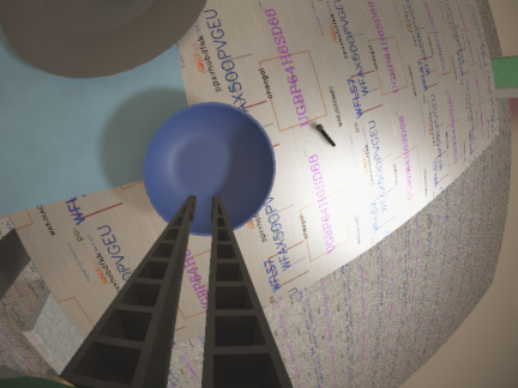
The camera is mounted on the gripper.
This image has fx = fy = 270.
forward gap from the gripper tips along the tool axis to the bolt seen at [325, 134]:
7.4 in
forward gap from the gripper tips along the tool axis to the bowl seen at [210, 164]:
5.7 in
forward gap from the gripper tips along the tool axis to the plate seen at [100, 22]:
5.5 in
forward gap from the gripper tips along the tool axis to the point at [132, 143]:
5.2 in
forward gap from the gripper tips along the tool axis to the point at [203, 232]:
3.9 in
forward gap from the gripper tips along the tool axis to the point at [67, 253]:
3.5 in
